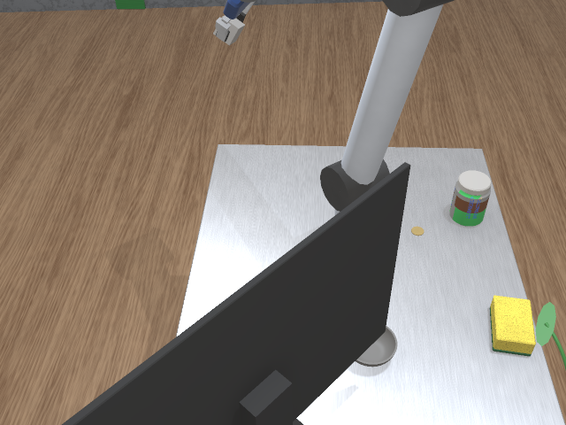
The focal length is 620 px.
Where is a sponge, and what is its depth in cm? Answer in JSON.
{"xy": [512, 326], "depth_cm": 101.8}
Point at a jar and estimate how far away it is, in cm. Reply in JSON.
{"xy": [470, 198], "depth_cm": 118.8}
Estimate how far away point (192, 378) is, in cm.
56.4
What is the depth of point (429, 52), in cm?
302.7
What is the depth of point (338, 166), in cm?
106.0
